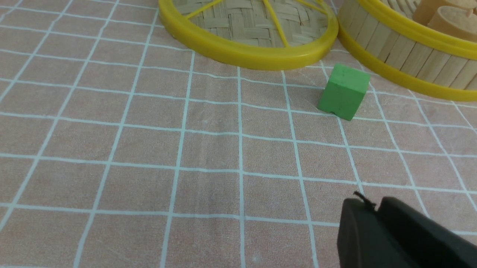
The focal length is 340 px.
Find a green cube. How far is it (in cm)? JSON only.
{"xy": [344, 91], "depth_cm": 32.6}
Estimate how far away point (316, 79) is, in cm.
39.1
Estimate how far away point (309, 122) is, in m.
0.34
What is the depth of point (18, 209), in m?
0.22
